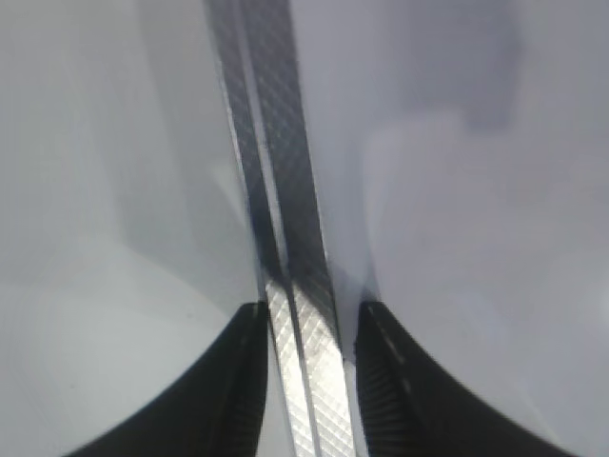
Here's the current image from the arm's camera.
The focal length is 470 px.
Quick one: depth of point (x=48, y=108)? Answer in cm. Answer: ~10.0cm
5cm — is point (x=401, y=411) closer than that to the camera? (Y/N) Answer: N
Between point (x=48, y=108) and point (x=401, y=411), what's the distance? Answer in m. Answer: ~0.092m
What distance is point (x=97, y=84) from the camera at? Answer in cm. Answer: ~10.0cm
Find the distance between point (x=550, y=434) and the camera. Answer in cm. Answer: ~13.3cm
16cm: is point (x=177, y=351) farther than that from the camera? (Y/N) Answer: N
